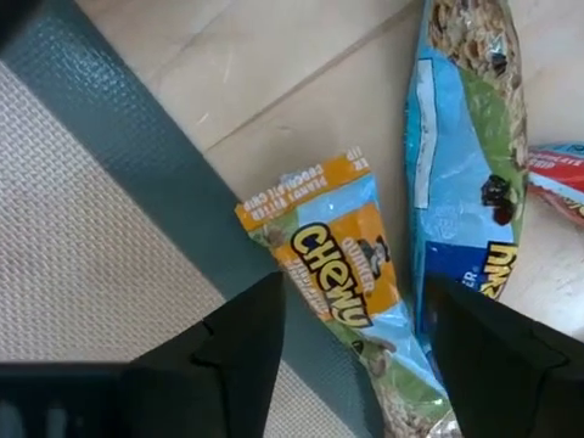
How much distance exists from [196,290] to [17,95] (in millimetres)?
74

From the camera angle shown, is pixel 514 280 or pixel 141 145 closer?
pixel 141 145

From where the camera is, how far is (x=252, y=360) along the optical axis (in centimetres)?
7.3

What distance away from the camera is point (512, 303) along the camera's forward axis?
0.150 m

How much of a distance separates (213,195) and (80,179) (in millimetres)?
38

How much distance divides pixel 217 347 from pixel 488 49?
4.00 inches

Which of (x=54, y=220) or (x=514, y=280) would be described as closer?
(x=54, y=220)

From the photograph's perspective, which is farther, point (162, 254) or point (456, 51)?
point (162, 254)

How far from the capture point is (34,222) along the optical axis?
0.121 m

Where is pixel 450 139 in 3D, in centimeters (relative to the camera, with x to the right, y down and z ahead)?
(4.7, -2.3, 11.2)

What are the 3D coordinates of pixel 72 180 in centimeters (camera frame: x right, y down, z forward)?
(-6.4, -1.1, 12.0)

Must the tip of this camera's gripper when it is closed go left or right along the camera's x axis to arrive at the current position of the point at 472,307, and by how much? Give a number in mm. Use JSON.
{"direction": "right", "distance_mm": 19}

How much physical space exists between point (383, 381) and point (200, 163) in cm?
8.9

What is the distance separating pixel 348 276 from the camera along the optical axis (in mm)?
113

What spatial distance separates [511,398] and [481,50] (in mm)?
88

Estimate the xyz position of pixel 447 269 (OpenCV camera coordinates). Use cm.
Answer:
(4.7, 1.5, 11.5)

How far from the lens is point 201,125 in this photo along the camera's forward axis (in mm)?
120

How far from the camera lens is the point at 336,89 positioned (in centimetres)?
12.2

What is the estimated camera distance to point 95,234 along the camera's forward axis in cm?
12.4

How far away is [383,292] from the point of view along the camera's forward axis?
0.375ft

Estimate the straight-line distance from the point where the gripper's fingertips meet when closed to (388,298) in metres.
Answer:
0.013

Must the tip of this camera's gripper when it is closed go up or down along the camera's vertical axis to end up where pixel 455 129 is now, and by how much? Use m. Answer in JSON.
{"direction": "up", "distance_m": 0.046}

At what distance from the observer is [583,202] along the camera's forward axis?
120 mm

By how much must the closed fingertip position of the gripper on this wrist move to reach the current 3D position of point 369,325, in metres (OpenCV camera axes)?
(0.005, 0.012, 0.008)
